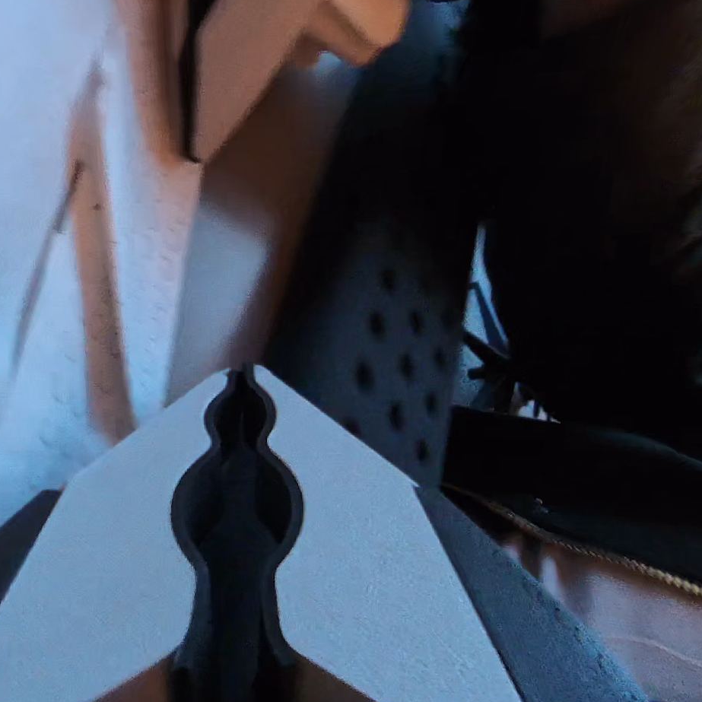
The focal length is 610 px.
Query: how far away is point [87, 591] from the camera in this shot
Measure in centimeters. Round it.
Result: Looks like 7 centimetres.
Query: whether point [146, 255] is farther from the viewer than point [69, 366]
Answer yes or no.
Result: Yes.
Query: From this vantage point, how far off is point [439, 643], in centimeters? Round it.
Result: 7 centimetres from the camera.
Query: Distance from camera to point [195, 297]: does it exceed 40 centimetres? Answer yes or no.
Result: No.
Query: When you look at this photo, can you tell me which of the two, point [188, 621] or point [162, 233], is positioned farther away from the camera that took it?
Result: Point [162, 233] is the farther one.
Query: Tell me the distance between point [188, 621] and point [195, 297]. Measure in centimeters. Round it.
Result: Approximately 11 centimetres.
